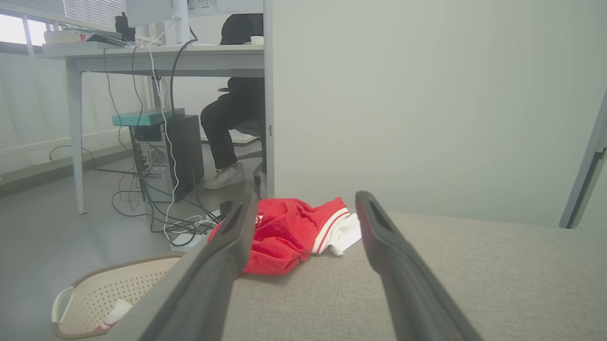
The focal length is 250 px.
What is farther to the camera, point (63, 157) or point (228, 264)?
point (63, 157)

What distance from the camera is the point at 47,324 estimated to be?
67.3cm

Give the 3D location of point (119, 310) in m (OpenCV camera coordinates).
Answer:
(-0.494, 0.375, 0.640)

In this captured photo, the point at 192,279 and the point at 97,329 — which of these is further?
the point at 97,329

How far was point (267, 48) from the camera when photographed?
78.6 centimetres

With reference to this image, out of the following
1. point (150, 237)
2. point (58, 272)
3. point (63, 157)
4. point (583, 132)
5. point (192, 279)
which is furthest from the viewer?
point (63, 157)

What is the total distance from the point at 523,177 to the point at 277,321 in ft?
2.80

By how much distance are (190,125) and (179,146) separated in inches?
8.66

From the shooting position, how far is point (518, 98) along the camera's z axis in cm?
67.5

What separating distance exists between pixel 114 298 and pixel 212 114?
42.80 inches

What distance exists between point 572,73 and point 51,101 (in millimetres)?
2952

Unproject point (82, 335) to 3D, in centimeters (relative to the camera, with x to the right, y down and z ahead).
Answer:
(-44.0, 32.7, 46.3)

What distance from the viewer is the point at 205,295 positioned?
0.06m

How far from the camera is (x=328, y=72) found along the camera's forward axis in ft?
2.53

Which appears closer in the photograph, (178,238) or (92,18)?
(178,238)

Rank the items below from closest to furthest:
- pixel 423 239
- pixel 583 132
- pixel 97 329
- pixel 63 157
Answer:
1. pixel 423 239
2. pixel 97 329
3. pixel 583 132
4. pixel 63 157

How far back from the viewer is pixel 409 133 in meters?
0.77

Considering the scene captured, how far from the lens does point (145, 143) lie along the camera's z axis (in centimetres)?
128.0

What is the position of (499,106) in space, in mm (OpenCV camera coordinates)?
(562, -186, 692)

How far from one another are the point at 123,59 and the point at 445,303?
47.86 inches

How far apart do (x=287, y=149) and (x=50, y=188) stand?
5.985 ft

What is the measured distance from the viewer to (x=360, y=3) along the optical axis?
0.70m

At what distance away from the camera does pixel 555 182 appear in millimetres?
708
